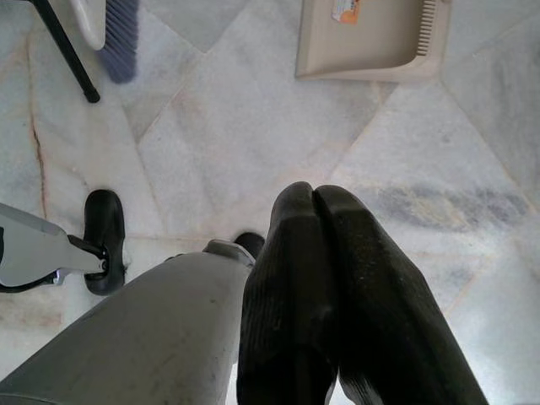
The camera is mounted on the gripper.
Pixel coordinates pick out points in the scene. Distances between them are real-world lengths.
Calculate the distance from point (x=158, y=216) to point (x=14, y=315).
~0.340 metres
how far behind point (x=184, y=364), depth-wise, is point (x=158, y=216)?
~0.543 metres
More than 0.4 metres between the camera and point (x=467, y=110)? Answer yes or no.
yes
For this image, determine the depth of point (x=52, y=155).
~0.658 metres
